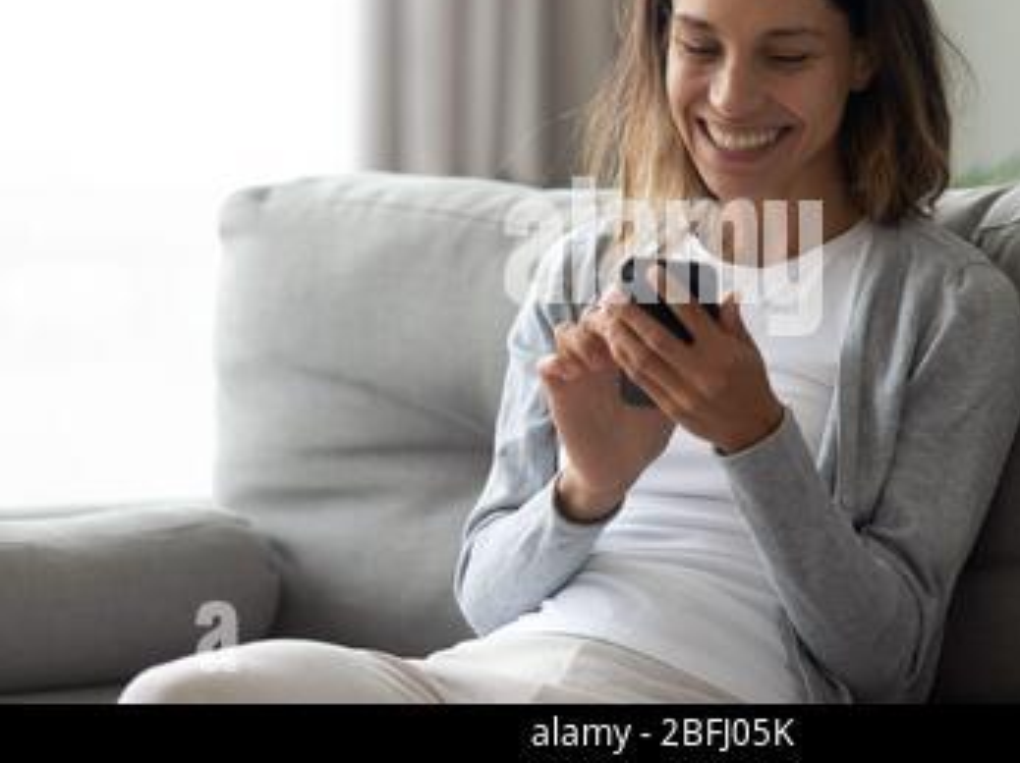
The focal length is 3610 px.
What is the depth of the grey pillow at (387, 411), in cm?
294.1
